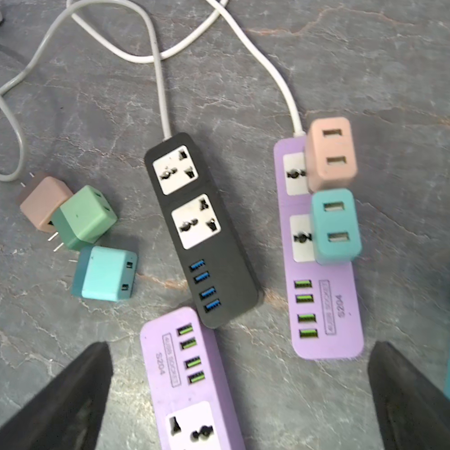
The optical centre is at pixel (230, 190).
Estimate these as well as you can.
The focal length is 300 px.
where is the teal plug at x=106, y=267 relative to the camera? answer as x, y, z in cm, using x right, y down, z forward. [-11.4, 6.5, 26.4]
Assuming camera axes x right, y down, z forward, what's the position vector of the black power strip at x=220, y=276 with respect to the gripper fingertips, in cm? [-1.2, 1.5, 14.4]
